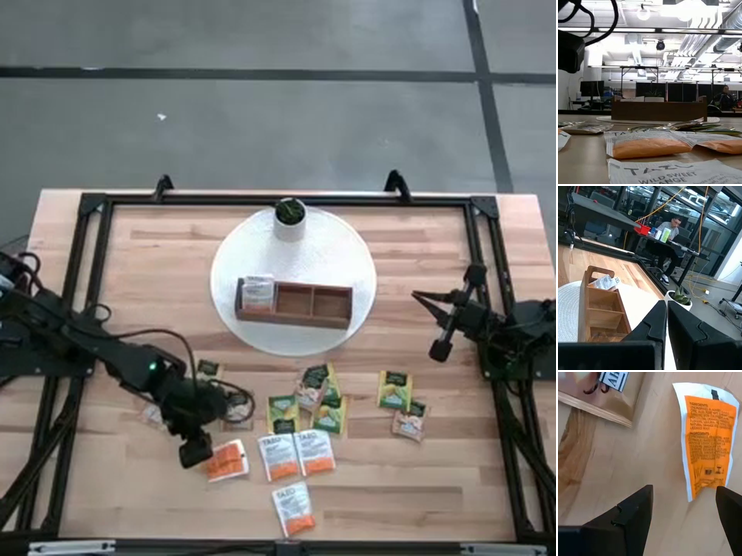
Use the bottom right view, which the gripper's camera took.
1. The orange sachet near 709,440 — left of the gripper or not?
No.
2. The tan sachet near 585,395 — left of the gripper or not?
Yes.
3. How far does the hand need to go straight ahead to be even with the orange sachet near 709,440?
0.026 m.
